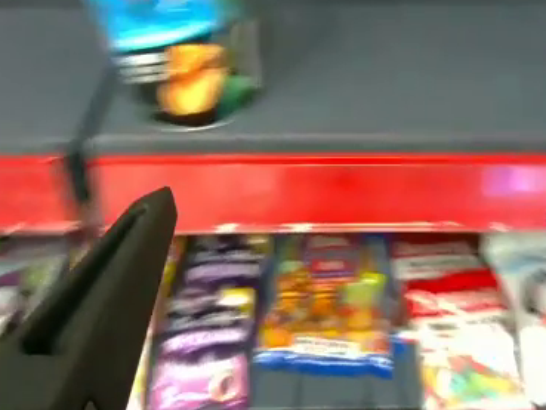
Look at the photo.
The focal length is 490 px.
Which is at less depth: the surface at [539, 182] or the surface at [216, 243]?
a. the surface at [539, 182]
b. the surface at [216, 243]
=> a.
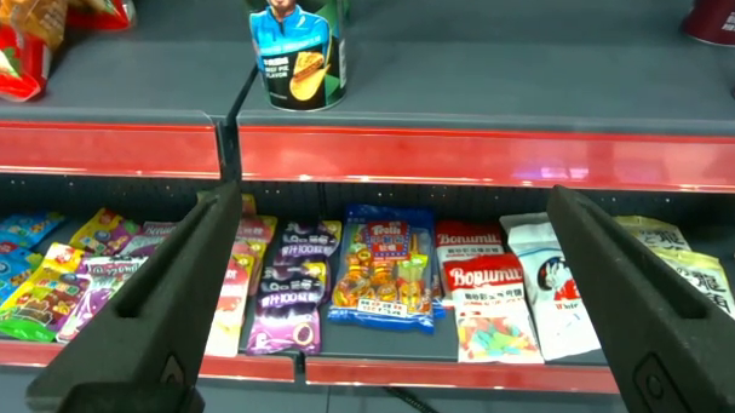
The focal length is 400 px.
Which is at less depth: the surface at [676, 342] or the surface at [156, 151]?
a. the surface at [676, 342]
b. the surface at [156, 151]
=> a.
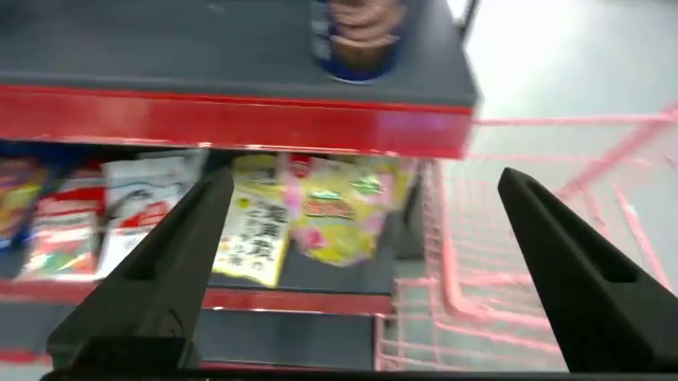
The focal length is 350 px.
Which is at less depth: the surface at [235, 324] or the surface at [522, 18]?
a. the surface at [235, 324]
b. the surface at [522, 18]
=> a.
